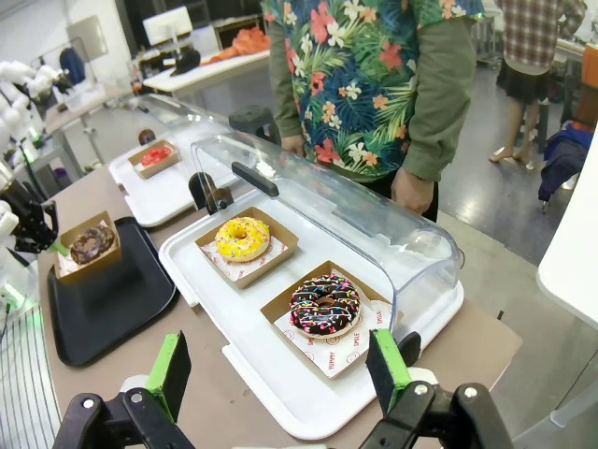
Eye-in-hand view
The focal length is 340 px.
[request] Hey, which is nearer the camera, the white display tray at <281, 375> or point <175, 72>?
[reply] The white display tray at <281, 375>
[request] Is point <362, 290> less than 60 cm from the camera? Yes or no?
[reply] Yes
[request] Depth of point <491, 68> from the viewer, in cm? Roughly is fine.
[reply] 378 cm
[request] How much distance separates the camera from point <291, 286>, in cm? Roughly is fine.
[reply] 47 cm
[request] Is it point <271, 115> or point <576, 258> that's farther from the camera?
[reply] Point <271, 115>
